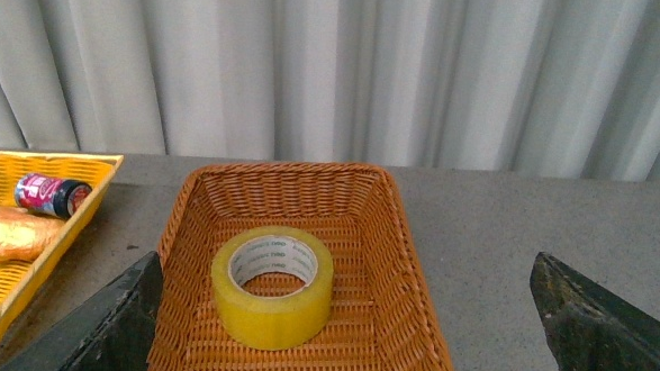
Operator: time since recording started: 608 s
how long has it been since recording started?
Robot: 608 s
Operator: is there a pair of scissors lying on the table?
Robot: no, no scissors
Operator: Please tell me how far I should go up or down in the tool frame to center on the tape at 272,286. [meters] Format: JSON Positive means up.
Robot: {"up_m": -0.267}
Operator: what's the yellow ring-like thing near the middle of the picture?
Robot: a roll of tape
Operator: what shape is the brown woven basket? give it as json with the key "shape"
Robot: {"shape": "rectangular"}
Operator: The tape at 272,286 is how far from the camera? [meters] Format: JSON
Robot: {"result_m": 0.456}
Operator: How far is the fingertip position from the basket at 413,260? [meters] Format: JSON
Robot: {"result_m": 0.325}
